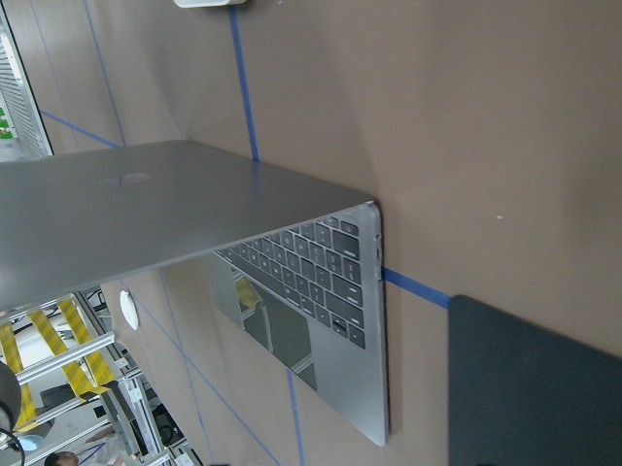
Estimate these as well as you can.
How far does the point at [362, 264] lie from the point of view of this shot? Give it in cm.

About 29.2 cm.

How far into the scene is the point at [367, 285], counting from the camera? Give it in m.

About 0.297 m.

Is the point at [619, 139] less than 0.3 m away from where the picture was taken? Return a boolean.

True

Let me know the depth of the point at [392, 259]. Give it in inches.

About 11.1 in.

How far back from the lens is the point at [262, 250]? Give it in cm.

About 40.2 cm.

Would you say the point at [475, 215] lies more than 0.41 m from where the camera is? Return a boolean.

False

